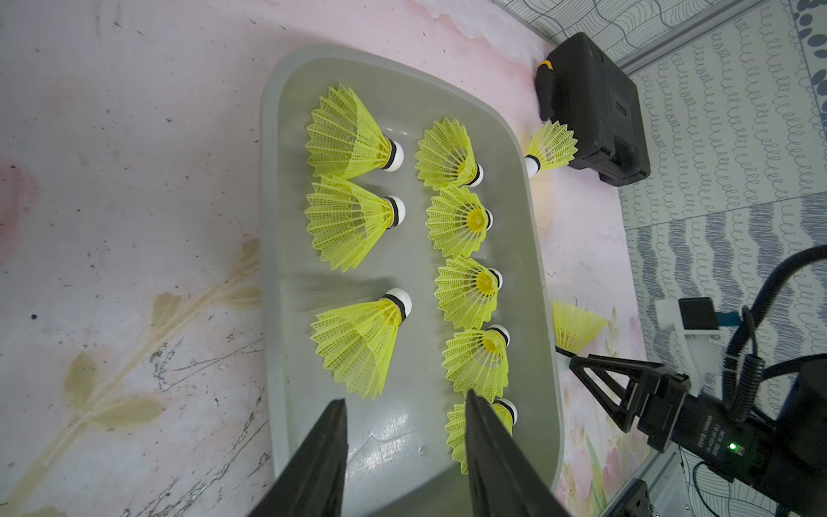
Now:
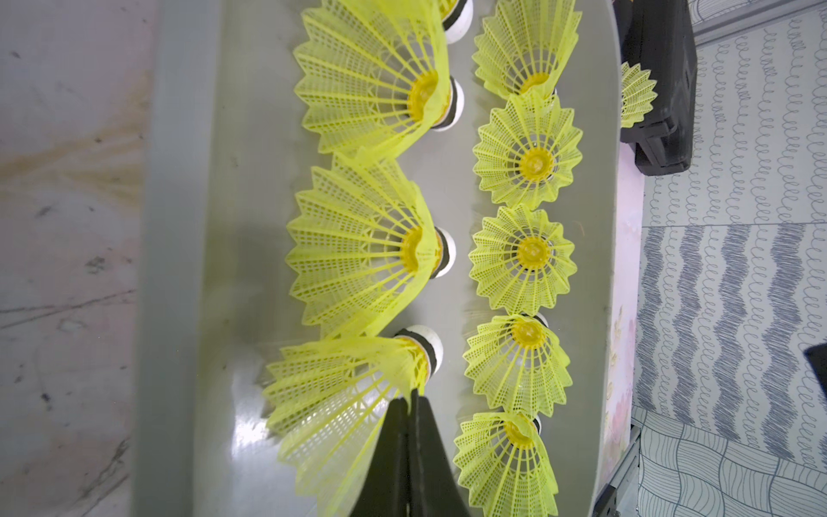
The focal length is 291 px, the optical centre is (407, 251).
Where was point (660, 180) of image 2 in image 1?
[636, 185]
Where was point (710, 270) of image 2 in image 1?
[701, 258]
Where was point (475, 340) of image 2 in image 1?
[449, 352]
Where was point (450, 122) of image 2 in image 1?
[397, 222]
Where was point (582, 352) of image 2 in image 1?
[535, 351]
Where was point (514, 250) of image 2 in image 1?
[473, 282]
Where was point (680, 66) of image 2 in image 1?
[606, 104]
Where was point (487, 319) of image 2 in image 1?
[453, 336]
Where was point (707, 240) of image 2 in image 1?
[691, 231]
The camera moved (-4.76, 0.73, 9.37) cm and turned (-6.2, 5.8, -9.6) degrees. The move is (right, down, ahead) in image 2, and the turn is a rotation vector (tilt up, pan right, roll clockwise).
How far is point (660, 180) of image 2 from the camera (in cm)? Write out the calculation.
Match in image 1: (636, 185)
Lens distortion: small
Without the rotation = (636, 185) rotated by (6.2, -5.8, 9.6) degrees = (606, 193)
Disparity in x = 606 − 660 = -54 px
Pixels from centre = 606 − 407 = 199 px
Depth = (focal length × move right − pixels from centre × move ahead) ÷ disparity = (291 × (-4.76) − 199 × 9.37) ÷ (-54) = (-1385.16 − 1864.63) ÷ (-54) = -3249.79 ÷ (-54) = 60.2 cm
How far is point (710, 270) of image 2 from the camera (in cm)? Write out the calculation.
Match in image 1: (701, 258)
Lens distortion: small
Without the rotation = (701, 258) rotated by (6.2, -5.8, 9.6) degrees = (643, 270)
Disparity in x = 643 − 710 = -67 px
Pixels from centre = 643 − 407 = 236 px
Depth = (focal length × move right − pixels from centre × move ahead) ÷ disparity = (291 × (-4.76) − 236 × 9.37) ÷ (-67) = (-1385.16 − 2211.32) ÷ (-67) = -3596.48 ÷ (-67) = 53.7 cm
